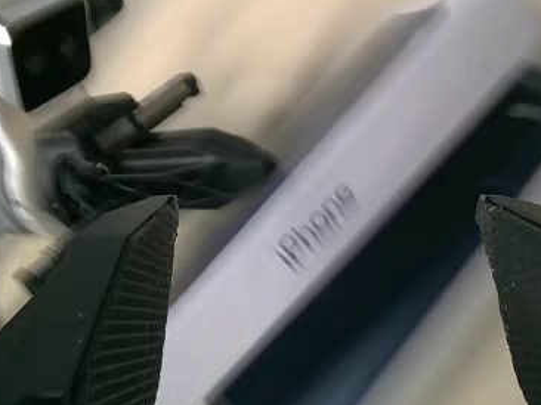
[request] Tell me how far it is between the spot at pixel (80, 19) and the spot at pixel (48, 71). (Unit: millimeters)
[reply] approx. 26 mm
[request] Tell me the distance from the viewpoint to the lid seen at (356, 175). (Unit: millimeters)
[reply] approx. 187 mm
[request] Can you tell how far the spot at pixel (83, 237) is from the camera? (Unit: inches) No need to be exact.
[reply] approx. 3 in
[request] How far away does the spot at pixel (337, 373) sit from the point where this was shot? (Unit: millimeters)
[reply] approx. 201 mm
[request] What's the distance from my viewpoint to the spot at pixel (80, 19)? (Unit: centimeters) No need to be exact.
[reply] approx. 24 cm
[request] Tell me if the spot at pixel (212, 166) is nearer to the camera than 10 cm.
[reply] nope
